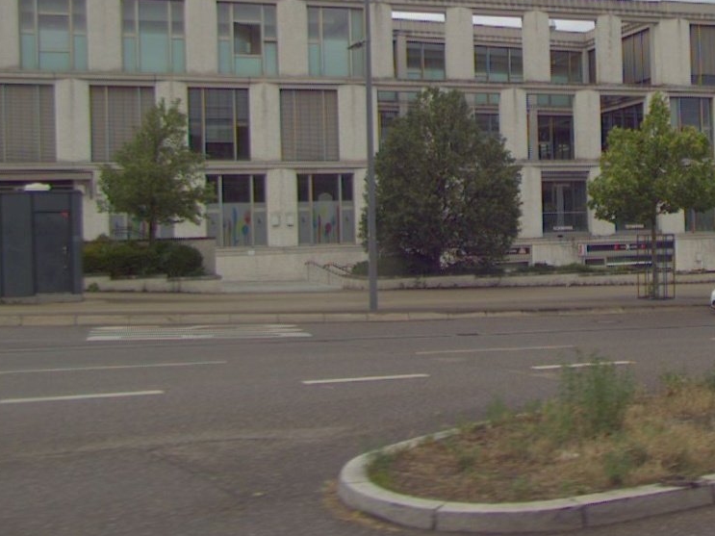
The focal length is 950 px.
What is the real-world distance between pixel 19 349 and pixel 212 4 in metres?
33.9

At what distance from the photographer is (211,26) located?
4590cm

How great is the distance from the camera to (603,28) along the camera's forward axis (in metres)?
49.2

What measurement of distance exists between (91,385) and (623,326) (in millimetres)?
10878

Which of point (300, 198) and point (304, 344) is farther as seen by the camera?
point (300, 198)

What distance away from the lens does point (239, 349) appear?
14483 millimetres

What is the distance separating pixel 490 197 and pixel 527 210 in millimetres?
16762

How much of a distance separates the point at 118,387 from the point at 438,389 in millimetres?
3237

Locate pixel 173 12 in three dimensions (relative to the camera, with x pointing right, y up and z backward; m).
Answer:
(-8.67, 11.83, -47.14)

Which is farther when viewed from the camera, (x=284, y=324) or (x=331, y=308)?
(x=331, y=308)

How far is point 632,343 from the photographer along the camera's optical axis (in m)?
14.0

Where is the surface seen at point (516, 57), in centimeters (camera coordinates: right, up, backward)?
(1017, 1299, -5940)

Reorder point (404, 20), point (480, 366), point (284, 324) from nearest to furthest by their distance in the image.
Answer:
point (480, 366) < point (284, 324) < point (404, 20)

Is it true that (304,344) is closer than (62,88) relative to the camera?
Yes

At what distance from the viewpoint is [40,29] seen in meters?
44.9

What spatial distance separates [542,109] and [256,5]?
21218 mm

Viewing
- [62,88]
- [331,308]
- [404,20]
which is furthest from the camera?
[404,20]

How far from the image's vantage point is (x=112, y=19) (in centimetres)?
4505

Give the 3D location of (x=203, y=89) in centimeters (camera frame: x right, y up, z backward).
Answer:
(-713, 815, -4625)

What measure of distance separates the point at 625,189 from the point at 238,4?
1048 inches

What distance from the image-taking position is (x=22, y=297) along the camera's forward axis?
78.8ft

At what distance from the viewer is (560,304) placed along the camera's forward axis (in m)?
23.4

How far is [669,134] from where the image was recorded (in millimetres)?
25794
